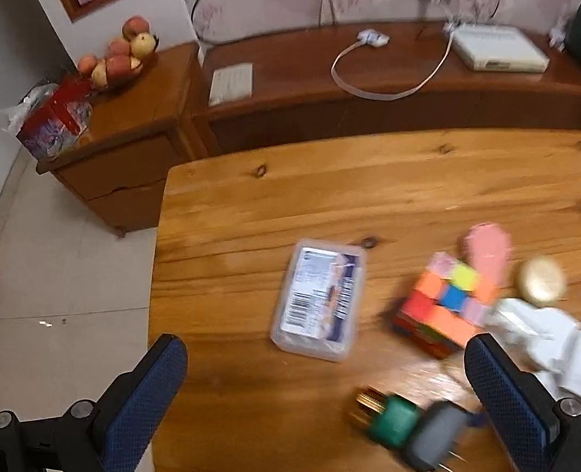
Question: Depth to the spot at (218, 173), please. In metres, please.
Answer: around 0.356 m

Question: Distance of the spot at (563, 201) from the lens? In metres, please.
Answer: around 0.279 m

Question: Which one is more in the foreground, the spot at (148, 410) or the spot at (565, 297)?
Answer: the spot at (148, 410)

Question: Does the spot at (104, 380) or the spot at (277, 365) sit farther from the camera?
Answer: the spot at (104, 380)

